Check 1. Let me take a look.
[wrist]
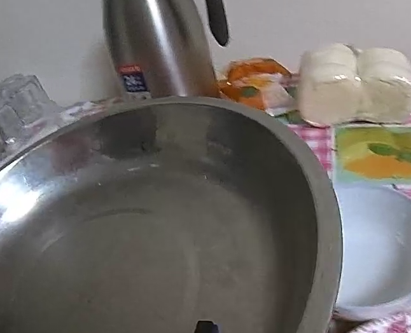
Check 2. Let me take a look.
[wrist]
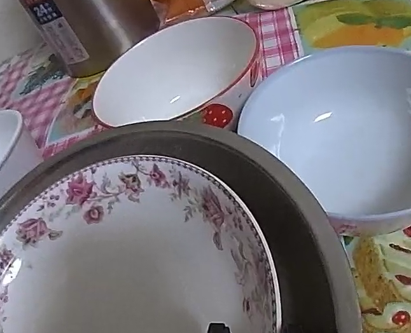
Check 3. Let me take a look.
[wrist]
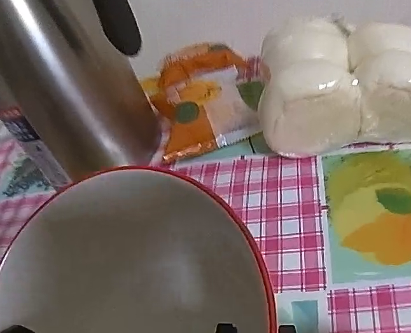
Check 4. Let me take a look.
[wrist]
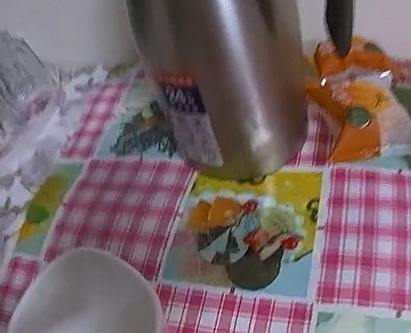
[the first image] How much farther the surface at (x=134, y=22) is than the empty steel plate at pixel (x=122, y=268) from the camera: 269 millimetres.
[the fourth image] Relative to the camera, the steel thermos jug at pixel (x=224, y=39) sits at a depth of 248 millimetres.
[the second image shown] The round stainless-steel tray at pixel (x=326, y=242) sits 126 millimetres from the camera.
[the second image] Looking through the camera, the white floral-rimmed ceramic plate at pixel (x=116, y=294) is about 176 millimetres away.
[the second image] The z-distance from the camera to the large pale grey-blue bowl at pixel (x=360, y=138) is 206 millimetres.
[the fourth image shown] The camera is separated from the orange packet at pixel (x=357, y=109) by 303 millimetres.
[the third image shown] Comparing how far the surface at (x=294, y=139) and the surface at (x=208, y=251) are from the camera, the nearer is the surface at (x=208, y=251).
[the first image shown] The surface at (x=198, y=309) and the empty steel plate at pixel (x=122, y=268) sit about 44 millimetres from each other.
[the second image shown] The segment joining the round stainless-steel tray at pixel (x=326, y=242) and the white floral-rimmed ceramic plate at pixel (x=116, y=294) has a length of 104 millimetres.
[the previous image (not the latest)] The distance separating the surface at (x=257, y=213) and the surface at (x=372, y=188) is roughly 85 millimetres.
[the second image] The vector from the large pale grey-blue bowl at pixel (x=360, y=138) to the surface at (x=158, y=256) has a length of 126 millimetres.
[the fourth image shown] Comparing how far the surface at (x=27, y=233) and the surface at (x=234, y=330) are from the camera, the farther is the surface at (x=27, y=233).
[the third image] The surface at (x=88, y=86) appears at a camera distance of 299 millimetres.
